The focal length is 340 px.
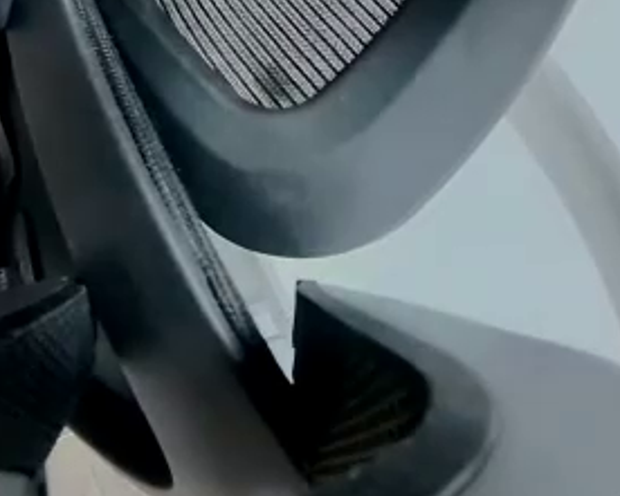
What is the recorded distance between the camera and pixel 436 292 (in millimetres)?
1188

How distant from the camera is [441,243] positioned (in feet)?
3.78

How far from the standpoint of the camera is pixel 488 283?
1139 millimetres

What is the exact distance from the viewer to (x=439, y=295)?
1188 mm

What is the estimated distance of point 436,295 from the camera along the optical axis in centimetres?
118.9

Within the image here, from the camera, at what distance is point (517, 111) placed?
99.1cm
